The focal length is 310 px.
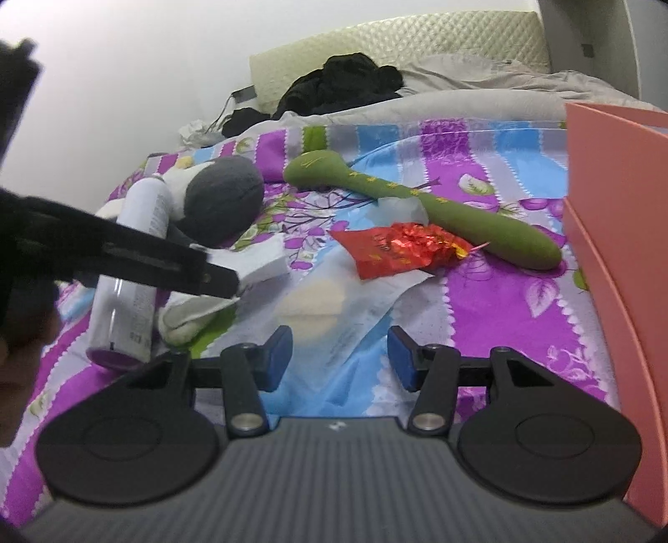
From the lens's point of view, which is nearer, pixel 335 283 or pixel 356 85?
pixel 335 283

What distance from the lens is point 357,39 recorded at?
148.6cm

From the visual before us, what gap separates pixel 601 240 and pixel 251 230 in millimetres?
348

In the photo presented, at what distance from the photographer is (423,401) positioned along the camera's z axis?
70 millimetres

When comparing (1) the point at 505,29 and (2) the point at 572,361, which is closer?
(2) the point at 572,361

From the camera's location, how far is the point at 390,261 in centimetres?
21.2

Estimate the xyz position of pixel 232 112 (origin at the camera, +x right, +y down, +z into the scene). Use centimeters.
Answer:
(-71.1, -99.6, 183.9)

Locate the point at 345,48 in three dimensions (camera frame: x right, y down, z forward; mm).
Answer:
(45, -1252, 1528)

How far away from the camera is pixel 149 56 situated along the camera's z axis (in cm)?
131.5

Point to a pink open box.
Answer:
(618,259)

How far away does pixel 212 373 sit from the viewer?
0.299 feet

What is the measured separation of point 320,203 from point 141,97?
165.5cm

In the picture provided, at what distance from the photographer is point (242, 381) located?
79 millimetres

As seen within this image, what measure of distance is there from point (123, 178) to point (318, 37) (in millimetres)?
1371

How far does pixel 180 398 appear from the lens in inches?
2.53

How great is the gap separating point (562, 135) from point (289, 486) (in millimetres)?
546

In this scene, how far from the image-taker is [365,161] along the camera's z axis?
0.479m

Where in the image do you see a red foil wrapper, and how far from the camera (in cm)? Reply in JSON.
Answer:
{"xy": [401, 246], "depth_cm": 22.6}

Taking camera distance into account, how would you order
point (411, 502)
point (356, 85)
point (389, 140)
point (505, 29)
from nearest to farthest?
1. point (411, 502)
2. point (389, 140)
3. point (356, 85)
4. point (505, 29)

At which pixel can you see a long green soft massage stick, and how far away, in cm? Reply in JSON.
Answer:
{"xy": [473, 225], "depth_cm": 24.2}
